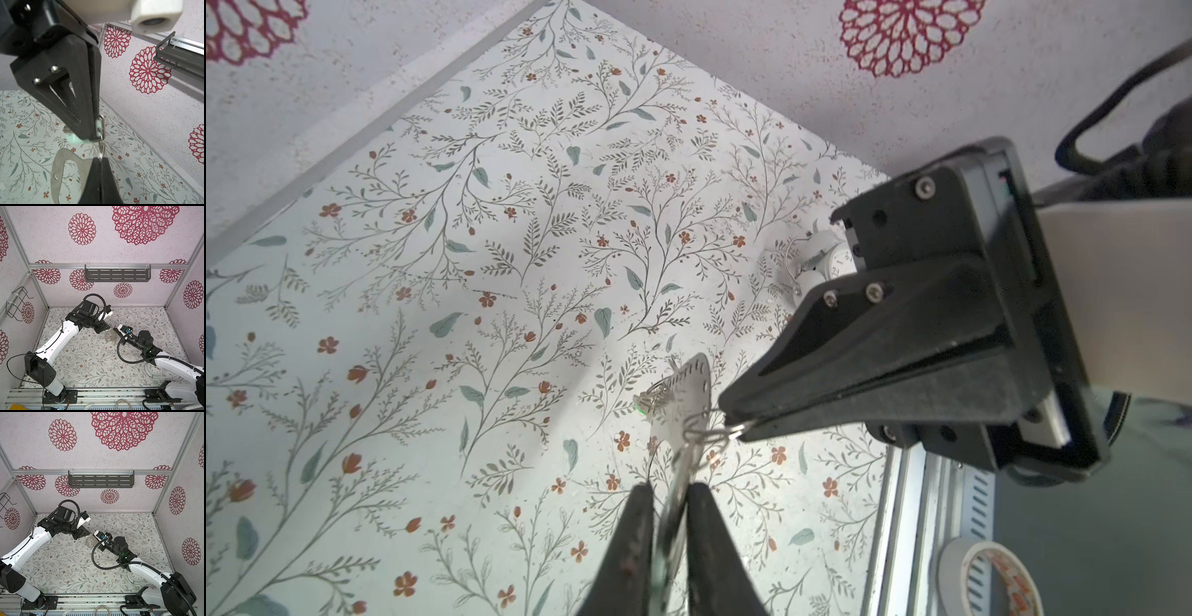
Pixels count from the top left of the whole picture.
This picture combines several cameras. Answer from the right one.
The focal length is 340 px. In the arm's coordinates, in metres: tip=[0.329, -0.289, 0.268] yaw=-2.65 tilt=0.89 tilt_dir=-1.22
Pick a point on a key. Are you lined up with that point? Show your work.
Key: pixel (680, 472)
Where the gripper would land if lowered vertically: (666, 503)
Offset right in the image ≈ 0.002 m
Offset up in the image ≈ 0.007 m
Image right, in the arm's axes = (cos(yaw), sin(yaw)) = (cos(-2.65), sin(-2.65)) = (-0.882, -0.472)
Image up, in the arm's axes = (-sin(yaw), cos(yaw)) = (0.472, -0.882)
Move = offset right × image right + offset up × image up = 0.002 × (-0.882, -0.472) + 0.007 × (0.472, -0.882) = (0.002, -0.007) m
New position = tip + move = (0.329, -0.289) + (0.002, -0.007) = (0.331, -0.296) m
Distance to move = √(0.002² + (-0.007)²) = 0.007 m
Lined up (within 0.02 m)? 0.007 < 0.02, so yes
